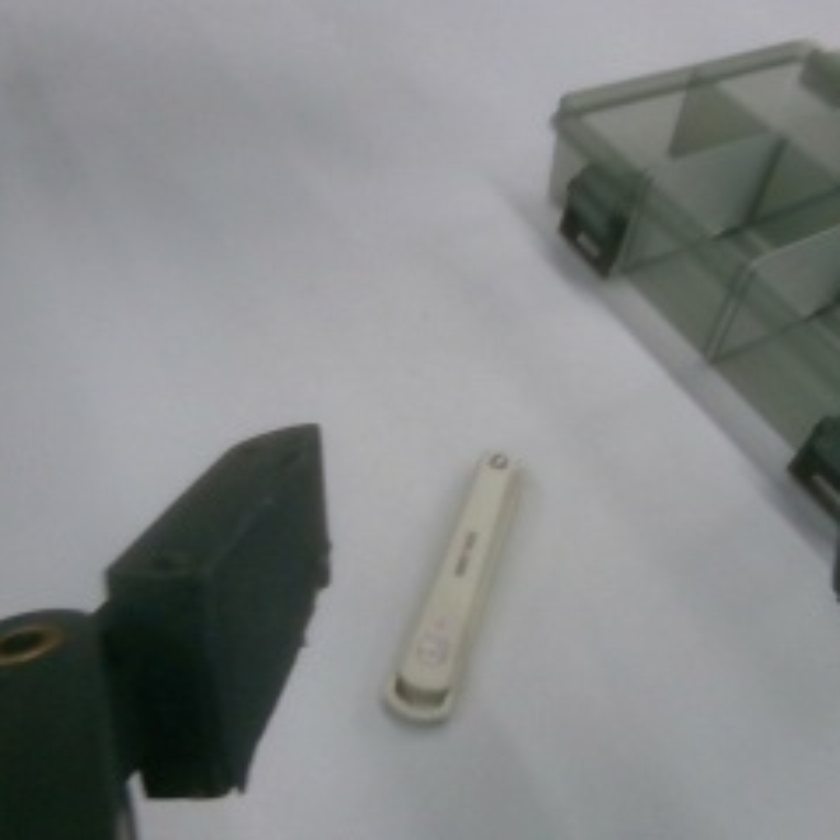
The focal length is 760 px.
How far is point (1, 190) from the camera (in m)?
0.265
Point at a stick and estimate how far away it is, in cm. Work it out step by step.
Pixel: (456, 586)
Opposite edges: (413, 719), (500, 457)
Apparent size = sqrt((500 - 413)^2 + (719 - 457)^2) = 276 px
True size: about 7.0 cm
Depth = focal length * true size / apparent size = 760 * 7.0 / 276 = 19.3 cm
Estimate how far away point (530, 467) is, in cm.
21.8
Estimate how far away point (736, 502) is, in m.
0.219
